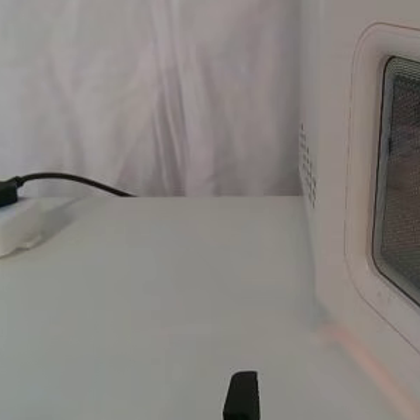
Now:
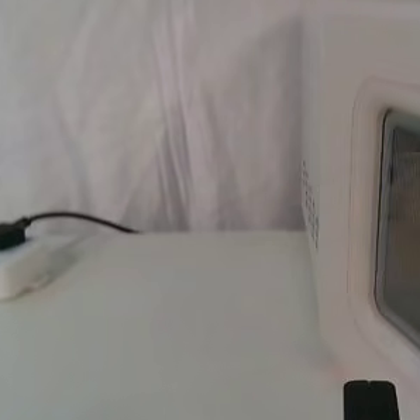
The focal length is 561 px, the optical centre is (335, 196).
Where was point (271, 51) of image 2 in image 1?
[270, 12]
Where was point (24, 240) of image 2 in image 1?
[17, 200]
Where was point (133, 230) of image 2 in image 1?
[128, 194]
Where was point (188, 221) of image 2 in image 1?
[183, 187]
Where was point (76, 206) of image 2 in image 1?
[70, 168]
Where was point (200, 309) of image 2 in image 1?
[195, 270]
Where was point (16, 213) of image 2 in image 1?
[8, 173]
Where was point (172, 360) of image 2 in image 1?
[165, 318]
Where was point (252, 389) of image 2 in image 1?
[246, 347]
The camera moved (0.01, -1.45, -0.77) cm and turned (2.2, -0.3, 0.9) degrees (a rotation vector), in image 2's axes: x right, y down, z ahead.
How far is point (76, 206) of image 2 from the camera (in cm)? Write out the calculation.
Same point in image 1: (70, 168)
Lens distortion: small
With the camera's turn undone = (70, 168) rotated by (-2.2, 0.3, -0.9) degrees = (74, 194)
Disparity in y = 194 - 206 = -12 px
Pixels from centre = 194 - 196 = -2 px
Depth = (focal length * move down - pixels from centre * move ahead) / disparity = (561 * (-1.45) - (-2) * (-0.77)) / (-12) = (-813.45 - 1.54) / (-12) = -814.99 / (-12) = 67.9 cm
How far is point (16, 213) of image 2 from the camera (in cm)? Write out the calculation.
Same point in image 1: (8, 173)
Lens distortion: too large to triangulate
Depth by eye: about 66.9 cm
